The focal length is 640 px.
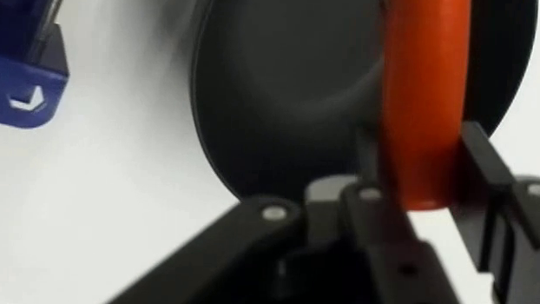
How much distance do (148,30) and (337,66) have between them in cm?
9.7

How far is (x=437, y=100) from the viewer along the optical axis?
150mm

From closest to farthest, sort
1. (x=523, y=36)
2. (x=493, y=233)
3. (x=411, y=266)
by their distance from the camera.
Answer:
1. (x=411, y=266)
2. (x=493, y=233)
3. (x=523, y=36)

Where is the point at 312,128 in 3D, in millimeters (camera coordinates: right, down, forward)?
(23, -13, 338)

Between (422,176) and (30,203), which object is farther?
(30,203)

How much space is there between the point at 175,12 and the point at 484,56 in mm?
149

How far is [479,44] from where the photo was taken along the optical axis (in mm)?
303

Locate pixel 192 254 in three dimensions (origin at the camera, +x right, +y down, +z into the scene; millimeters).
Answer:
(-13, 17, 108)

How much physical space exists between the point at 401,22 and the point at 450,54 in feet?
0.046

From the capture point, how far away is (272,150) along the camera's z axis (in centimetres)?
32.4

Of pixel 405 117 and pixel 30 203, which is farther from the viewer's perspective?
pixel 30 203

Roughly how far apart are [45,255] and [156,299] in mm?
271

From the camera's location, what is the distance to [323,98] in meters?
0.336

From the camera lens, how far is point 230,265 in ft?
0.345

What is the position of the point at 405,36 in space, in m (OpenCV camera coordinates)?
(0.032, -0.028, 0.149)

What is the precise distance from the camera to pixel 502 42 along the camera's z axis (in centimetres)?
29.6

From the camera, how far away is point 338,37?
12.69 inches

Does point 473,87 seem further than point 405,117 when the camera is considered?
Yes

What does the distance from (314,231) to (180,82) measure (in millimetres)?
197

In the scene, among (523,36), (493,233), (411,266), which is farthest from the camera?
(523,36)

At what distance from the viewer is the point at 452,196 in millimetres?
156

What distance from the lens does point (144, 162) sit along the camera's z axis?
0.329 meters

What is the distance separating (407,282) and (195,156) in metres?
0.251
